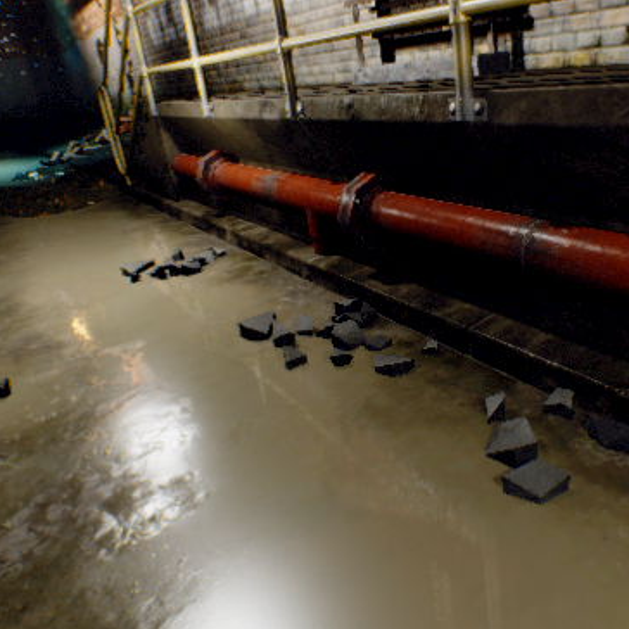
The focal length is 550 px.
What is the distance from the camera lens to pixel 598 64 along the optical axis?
8.55ft

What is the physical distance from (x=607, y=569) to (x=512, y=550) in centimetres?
21

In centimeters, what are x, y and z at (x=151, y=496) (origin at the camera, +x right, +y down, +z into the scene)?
(-44, 50, 176)

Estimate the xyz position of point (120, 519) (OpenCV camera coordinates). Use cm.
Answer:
(-50, 54, 171)

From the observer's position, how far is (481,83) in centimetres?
209

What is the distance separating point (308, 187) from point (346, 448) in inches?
65.9

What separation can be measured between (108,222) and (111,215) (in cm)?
31

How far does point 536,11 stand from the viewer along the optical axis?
2.82 m

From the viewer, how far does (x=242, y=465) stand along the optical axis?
180 cm

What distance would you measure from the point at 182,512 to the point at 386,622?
0.68 metres

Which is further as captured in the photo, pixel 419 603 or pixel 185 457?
pixel 185 457

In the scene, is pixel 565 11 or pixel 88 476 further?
pixel 565 11

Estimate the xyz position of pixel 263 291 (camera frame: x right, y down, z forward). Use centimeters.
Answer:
(-25, -14, 313)

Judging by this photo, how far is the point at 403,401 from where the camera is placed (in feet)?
6.33

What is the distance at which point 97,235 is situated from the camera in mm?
4943

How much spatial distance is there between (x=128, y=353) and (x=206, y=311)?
0.45m

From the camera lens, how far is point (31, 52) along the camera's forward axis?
16.7 metres

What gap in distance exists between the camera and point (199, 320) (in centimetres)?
290

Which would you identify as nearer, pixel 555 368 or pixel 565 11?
pixel 555 368

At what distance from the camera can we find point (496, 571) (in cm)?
127

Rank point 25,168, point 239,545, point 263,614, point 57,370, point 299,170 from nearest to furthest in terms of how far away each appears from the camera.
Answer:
1. point 263,614
2. point 239,545
3. point 57,370
4. point 299,170
5. point 25,168

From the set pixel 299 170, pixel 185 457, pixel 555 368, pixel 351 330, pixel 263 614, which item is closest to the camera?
pixel 263 614

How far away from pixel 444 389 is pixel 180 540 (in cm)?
92
